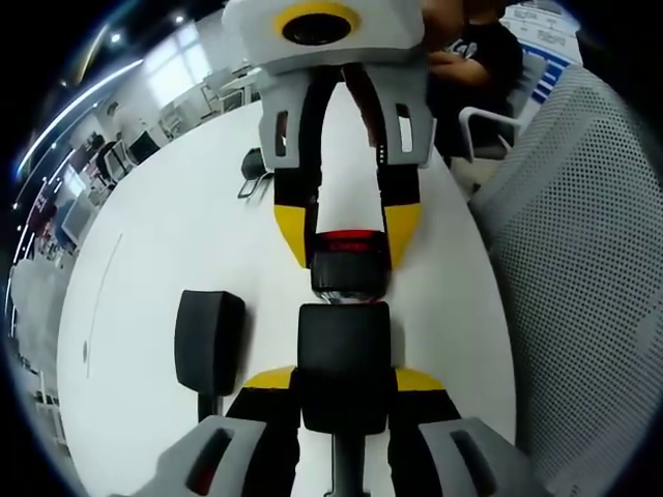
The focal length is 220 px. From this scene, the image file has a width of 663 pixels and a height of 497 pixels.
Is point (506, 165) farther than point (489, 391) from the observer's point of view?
Yes

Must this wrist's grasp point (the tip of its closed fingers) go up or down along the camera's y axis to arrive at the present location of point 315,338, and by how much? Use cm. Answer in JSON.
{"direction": "up", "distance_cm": 1.9}

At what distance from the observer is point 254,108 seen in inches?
16.41

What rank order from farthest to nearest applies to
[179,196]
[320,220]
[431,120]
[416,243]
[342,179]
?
[179,196], [342,179], [320,220], [416,243], [431,120]

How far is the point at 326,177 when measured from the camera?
0.695 feet

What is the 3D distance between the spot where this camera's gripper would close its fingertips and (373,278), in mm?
55

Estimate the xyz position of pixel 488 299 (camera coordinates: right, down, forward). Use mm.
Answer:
(105, 26, 131)

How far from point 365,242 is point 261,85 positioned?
0.123 m

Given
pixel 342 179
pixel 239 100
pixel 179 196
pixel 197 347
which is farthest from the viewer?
pixel 239 100

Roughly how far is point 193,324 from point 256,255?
0.258 feet

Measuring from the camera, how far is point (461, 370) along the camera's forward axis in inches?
4.42

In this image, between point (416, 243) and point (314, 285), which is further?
point (416, 243)

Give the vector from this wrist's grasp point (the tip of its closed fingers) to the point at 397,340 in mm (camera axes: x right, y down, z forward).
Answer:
(32, -10, 14)

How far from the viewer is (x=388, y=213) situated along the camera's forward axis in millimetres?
120

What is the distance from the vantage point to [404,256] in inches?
6.17

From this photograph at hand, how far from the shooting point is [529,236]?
0.127 metres

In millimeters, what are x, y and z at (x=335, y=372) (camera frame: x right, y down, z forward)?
(-3, 55, 101)

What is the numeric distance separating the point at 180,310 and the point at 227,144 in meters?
0.314

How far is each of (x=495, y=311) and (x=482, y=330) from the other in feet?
0.062

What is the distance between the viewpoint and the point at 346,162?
0.222 metres

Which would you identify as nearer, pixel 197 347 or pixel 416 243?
pixel 197 347

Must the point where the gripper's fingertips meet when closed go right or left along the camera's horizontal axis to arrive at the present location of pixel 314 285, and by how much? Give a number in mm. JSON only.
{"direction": "left", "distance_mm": 21}

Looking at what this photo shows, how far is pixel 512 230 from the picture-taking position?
144 millimetres

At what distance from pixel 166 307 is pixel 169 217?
0.141 m

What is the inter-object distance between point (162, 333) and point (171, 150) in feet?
1.730

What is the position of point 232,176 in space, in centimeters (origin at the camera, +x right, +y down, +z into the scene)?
(-14.1, -11.3, 24.3)

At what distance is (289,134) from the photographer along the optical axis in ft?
0.357
